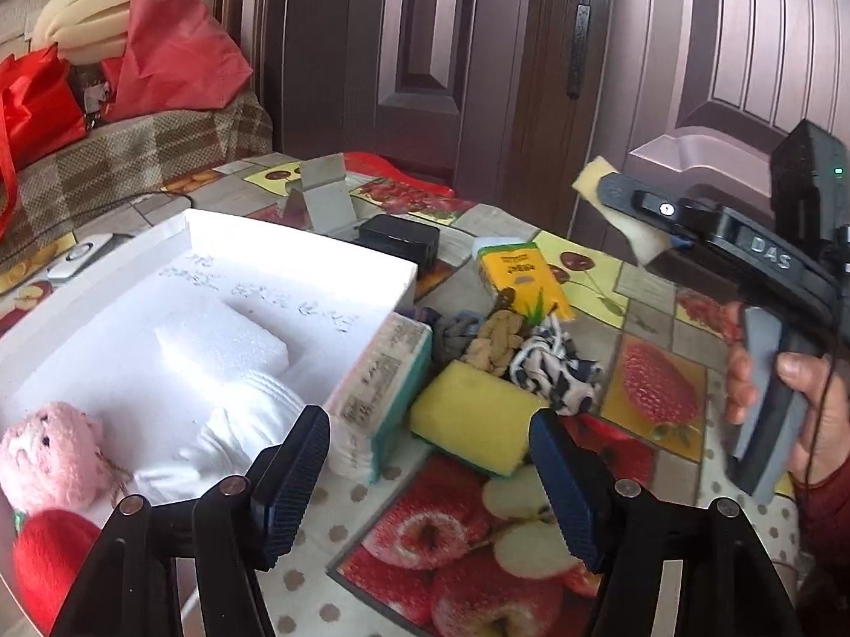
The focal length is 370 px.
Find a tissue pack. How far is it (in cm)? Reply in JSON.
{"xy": [379, 388], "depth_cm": 16.4}
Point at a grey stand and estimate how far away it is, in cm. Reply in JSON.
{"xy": [324, 195], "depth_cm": 35.8}
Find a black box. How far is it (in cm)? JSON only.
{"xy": [400, 237], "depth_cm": 30.1}
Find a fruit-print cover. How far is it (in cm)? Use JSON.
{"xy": [494, 582], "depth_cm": 13.2}
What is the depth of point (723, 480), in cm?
16.7
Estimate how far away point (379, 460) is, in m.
0.165
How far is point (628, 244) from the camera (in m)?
0.578
